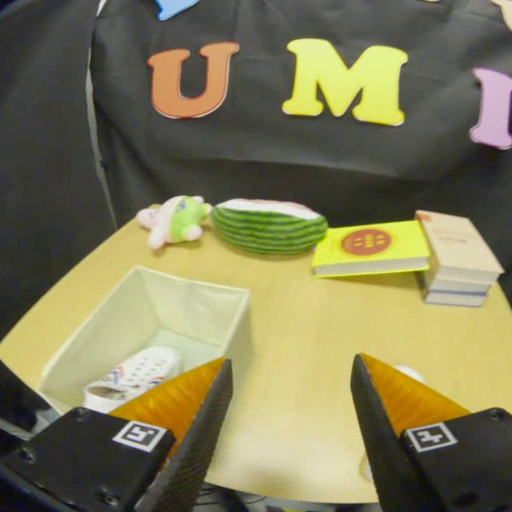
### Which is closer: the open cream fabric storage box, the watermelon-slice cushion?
the open cream fabric storage box

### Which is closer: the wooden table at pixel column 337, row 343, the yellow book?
the wooden table

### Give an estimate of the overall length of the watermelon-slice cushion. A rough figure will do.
28 cm

